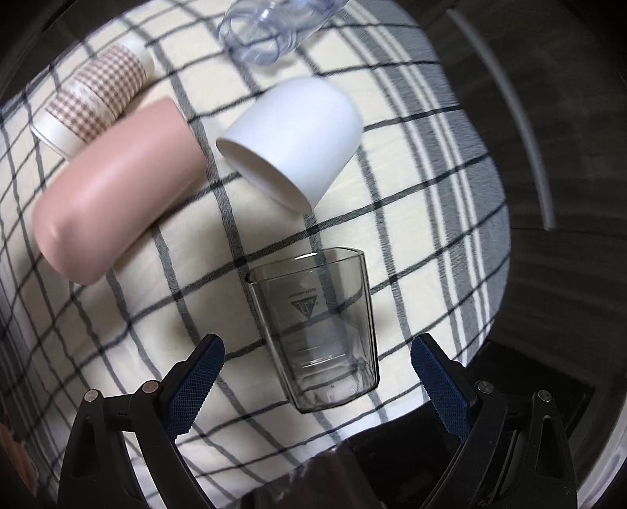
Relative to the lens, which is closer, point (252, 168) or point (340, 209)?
point (252, 168)

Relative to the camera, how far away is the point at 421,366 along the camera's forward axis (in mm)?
98

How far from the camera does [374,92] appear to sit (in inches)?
6.56

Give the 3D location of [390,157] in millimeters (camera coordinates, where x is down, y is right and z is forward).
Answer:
(-93, 60, 178)

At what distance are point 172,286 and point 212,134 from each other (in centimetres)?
11.4

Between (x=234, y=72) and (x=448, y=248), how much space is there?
24.5 cm

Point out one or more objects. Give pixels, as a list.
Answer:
- clear square cup (317, 333)

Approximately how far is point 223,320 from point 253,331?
2.4 cm

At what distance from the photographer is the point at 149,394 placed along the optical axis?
0.060 m

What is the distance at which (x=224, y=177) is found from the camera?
5.96 inches

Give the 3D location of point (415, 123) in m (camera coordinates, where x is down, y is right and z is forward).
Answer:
(-0.134, 0.091, 0.179)

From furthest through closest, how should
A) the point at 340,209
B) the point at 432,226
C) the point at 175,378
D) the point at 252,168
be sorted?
the point at 432,226, the point at 340,209, the point at 252,168, the point at 175,378

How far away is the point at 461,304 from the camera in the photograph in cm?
21.7

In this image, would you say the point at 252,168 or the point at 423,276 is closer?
the point at 252,168

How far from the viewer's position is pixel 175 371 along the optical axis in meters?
0.075

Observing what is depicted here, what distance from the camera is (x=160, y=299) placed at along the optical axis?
0.151m

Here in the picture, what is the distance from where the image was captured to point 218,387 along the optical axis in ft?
0.558

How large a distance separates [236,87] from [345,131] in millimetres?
109
